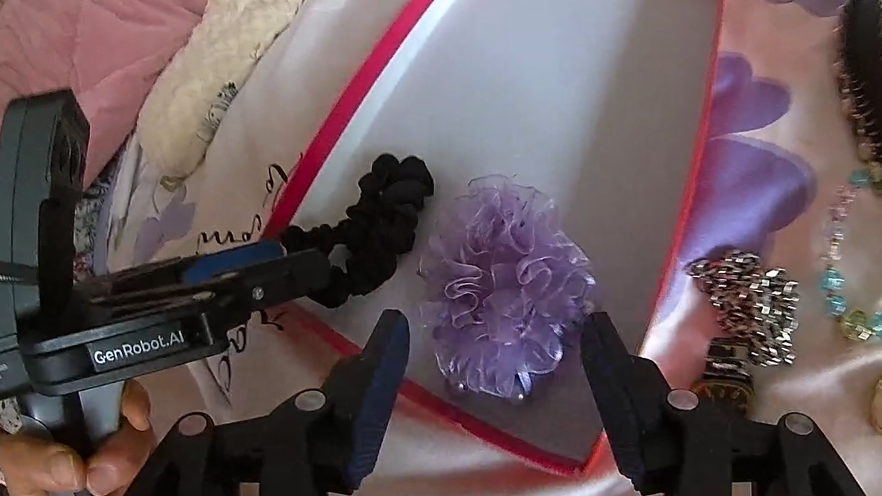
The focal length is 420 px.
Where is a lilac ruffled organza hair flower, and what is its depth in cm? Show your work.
Pixel: (510, 284)
Endpoints: (447, 379), (551, 200)
Apparent span = sqrt((551 - 447)^2 + (379 - 200)^2) = 207 px
Physical span ≈ 7.9 cm
Distance from the camera = focal length * physical span / apparent span = 420 * 7.9 / 207 = 16.0 cm
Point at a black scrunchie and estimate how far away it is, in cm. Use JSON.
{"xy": [378, 228], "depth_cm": 20.8}
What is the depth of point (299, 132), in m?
0.32
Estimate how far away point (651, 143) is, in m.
0.17
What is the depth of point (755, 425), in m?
0.07
